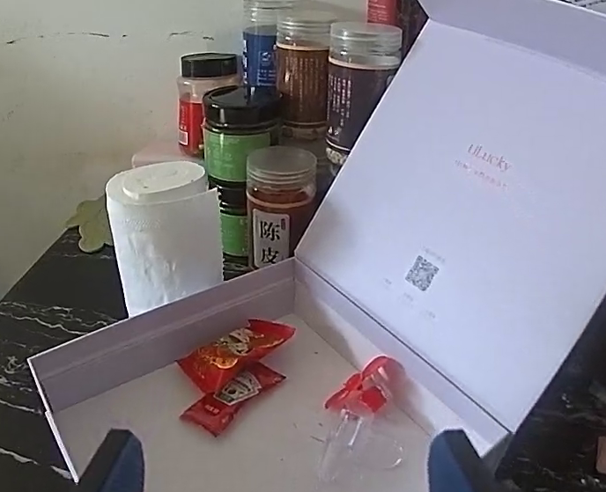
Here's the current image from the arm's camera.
Tell me the distance from the camera to the spot at pixel (12, 234).
=> 75.9 centimeters.
Tell me the distance from the camera to the spot at pixel (496, 69).
=> 35.0 centimeters.
Tell me the distance from the camera to the spot at pixel (402, 284).
=> 36.1 centimeters.
